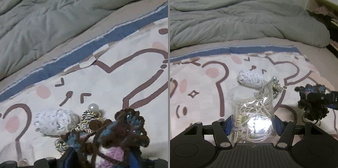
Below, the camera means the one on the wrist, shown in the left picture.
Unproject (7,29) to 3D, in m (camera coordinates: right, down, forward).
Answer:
(-0.294, -0.215, 0.640)

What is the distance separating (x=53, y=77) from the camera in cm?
41.7

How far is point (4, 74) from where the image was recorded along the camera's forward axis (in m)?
0.603

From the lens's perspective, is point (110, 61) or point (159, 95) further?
point (110, 61)

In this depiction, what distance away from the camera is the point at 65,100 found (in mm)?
366

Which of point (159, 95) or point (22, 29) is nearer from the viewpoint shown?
point (159, 95)

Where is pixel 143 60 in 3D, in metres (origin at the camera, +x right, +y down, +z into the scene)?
(0.112, -0.047, 0.338)

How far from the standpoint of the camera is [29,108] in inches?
15.37

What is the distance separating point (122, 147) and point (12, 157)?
0.289 m

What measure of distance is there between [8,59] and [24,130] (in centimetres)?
31.9

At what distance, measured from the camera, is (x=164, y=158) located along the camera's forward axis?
0.665 feet

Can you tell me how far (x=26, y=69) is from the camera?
0.578 meters

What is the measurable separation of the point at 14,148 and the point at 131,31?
370mm

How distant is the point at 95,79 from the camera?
14.44 inches

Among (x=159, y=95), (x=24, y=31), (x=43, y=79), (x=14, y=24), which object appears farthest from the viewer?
(x=14, y=24)

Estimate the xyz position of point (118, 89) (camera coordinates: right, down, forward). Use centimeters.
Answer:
(6.0, 0.9, 32.3)

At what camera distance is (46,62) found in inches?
20.59

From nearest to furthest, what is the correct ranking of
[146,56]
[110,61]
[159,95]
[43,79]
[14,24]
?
1. [159,95]
2. [146,56]
3. [110,61]
4. [43,79]
5. [14,24]

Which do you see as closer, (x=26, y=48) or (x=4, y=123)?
(x=4, y=123)

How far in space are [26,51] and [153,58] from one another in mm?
417

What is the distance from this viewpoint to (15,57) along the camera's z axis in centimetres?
58.8

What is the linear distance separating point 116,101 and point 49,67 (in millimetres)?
253

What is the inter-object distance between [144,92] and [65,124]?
0.140 metres
